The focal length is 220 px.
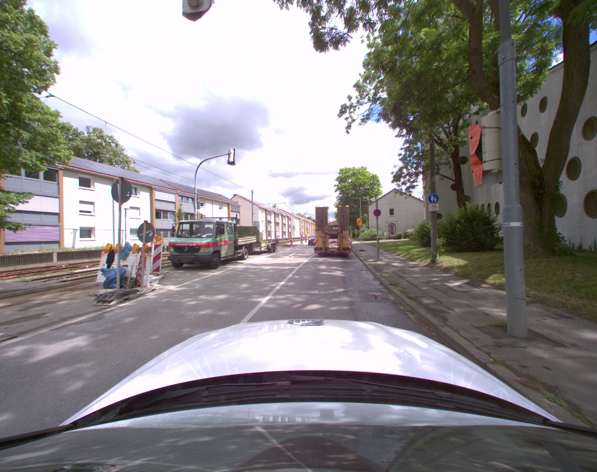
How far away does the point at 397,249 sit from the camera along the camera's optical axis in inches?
625

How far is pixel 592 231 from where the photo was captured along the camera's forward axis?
782 centimetres

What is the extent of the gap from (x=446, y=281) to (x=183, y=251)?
10.1m

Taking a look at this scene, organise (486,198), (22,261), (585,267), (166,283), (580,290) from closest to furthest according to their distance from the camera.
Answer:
(580,290), (585,267), (166,283), (22,261), (486,198)

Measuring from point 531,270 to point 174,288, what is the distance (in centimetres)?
945

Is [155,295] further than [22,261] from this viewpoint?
No

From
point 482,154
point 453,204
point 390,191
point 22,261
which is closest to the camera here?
point 482,154

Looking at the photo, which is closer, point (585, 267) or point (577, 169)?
point (585, 267)

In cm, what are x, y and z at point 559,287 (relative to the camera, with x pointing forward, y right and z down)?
(441, 506, 103)

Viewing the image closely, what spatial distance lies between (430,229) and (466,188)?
14.1 metres

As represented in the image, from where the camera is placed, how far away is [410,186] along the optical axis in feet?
69.4

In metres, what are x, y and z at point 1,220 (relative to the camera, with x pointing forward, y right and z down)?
(12.74, -17.20, -0.79)

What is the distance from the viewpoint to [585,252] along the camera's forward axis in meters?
7.38

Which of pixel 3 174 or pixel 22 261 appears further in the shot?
pixel 3 174

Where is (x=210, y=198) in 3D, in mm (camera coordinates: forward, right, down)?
(39365, -16245, -6259)

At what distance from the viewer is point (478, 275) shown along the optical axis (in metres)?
6.17

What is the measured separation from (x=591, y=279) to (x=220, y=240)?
38.7 ft

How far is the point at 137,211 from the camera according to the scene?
91.3 feet

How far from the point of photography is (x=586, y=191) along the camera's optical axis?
7.93m

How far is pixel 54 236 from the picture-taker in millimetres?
20282

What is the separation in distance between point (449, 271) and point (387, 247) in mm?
10914

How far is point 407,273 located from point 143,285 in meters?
8.30

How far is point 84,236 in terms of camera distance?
23132mm
